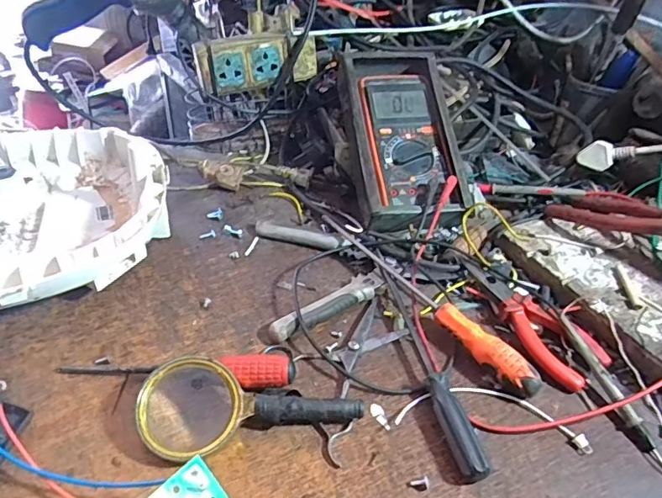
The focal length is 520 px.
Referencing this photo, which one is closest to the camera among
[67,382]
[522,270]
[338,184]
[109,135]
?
[67,382]

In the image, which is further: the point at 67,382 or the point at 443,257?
the point at 443,257

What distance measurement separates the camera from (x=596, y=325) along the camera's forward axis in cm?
43.9

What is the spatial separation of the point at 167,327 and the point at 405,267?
0.22 metres

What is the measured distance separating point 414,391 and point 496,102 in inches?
17.58

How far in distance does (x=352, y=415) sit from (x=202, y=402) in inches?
4.24

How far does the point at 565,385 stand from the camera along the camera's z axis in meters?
0.40

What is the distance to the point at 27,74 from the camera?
2352mm

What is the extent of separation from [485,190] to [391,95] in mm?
151

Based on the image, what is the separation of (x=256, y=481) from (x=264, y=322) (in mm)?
138

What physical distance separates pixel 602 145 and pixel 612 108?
133mm

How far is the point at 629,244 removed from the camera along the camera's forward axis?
51.7 centimetres

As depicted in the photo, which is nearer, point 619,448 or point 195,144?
point 619,448

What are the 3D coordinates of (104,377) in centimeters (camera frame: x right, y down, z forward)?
(-16.6, 9.4, 38.1)

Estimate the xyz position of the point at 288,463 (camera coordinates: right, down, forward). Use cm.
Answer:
(-2.8, 14.0, 33.9)

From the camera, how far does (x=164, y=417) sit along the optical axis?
1.174 feet

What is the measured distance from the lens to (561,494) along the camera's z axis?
33.5 centimetres

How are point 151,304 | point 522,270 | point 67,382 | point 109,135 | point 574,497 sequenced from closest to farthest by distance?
point 574,497 < point 67,382 < point 151,304 < point 522,270 < point 109,135

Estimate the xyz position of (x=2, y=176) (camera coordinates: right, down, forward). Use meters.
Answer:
(-0.333, -0.074, 0.525)

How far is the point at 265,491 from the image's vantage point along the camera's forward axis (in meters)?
0.32

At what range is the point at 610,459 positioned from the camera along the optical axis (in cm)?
35.8

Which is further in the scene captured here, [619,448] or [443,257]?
[443,257]

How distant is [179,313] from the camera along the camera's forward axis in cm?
43.6
